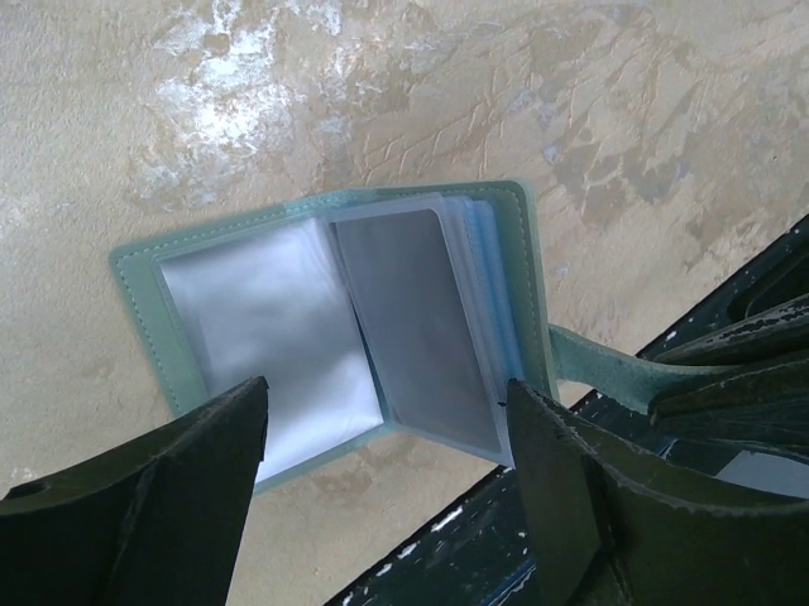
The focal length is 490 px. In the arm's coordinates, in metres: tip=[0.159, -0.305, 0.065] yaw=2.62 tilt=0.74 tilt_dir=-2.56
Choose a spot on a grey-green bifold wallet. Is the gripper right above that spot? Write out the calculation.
Grey-green bifold wallet: pixel (386, 308)
Going straight down, the gripper lands at: (343, 348)
Gap right in the image ~ 0.011 m
Gap up in the image ~ 0.019 m
Image right, in the arm's axes = (cos(yaw), sin(yaw)) = (cos(2.62), sin(2.62)) = (-0.867, 0.498)
Image up, in the arm's axes = (-sin(yaw), cos(yaw)) = (-0.498, -0.867)
Move = gap right * image right + gap up * image up = 0.011 * (-0.867, 0.498) + 0.019 * (-0.498, -0.867) = (-0.019, -0.011) m
Goal = tip + move = (0.159, -0.305) + (-0.019, -0.011) = (0.140, -0.316) m
Length of the move = sqrt((-0.019)**2 + (-0.011)**2) = 0.022 m
Lined up (within 0.02 m)? 0.022 >= 0.02, so no
